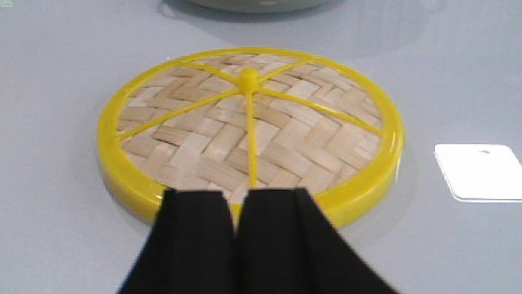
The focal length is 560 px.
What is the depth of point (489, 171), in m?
0.391
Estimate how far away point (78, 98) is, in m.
0.476
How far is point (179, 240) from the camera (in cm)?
9.5
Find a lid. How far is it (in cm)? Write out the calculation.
Position in the image: (231, 121)
Edge pixels: (99, 130), (402, 139)
Size in the image = √((402 − 99)² + (139 − 130)²) = 303 px
Actual size ≈ 21.2 cm
Depth = focal length × actual size / size in the image = 560 × 21.2 / 303 = 39.2 cm
